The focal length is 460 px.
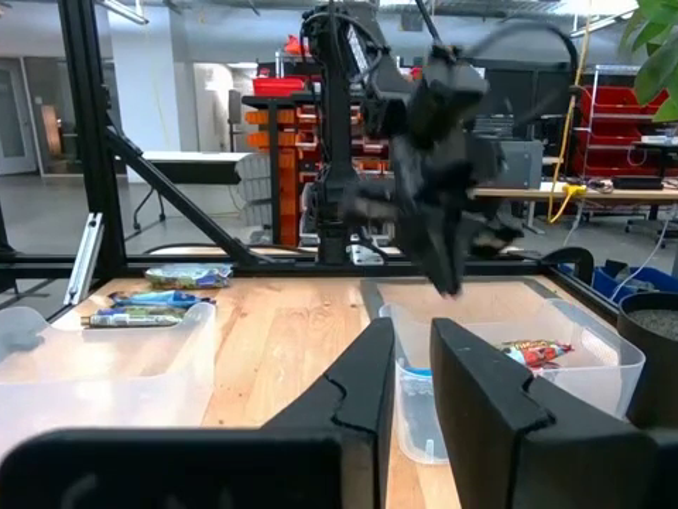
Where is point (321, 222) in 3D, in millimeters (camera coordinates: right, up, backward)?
(-27, 51, -745)

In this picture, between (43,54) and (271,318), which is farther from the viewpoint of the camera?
(43,54)

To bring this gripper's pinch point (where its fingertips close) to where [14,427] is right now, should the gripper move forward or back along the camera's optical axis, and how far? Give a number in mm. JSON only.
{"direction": "forward", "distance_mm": 213}

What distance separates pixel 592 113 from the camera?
9.825 ft

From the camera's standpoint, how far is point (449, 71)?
42.2 cm

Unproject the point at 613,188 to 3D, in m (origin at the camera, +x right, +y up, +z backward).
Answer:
(1.440, 0.345, -2.302)

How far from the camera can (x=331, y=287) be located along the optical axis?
722 millimetres

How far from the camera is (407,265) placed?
0.771 metres

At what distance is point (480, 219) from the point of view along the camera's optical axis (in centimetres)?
44.0

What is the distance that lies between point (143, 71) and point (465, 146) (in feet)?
16.566

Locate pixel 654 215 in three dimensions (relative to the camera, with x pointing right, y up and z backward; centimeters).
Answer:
(293.9, 36.2, -405.7)

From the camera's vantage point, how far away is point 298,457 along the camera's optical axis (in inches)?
1.36

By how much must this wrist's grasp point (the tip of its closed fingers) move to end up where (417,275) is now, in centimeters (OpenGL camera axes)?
(11.7, -1.6, -66.4)

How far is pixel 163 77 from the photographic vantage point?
469.0 cm

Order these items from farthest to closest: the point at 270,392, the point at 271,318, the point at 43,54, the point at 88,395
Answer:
the point at 43,54
the point at 271,318
the point at 270,392
the point at 88,395

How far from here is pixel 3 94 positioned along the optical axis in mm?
4341

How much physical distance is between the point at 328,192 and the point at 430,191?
299mm

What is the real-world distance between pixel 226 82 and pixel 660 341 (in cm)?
497.1

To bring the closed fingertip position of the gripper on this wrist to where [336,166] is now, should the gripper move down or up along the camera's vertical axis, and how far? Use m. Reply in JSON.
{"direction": "up", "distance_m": 0.155}

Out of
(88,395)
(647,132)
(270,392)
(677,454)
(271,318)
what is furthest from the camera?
(647,132)

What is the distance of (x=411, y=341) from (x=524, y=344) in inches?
5.29

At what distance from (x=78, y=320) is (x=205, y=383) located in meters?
0.265

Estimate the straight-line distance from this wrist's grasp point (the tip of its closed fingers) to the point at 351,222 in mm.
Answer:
338

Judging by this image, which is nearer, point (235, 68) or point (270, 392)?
point (270, 392)

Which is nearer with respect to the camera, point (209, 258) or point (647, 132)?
point (209, 258)

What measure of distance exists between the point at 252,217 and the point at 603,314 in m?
2.316

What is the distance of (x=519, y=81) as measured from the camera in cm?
322.1
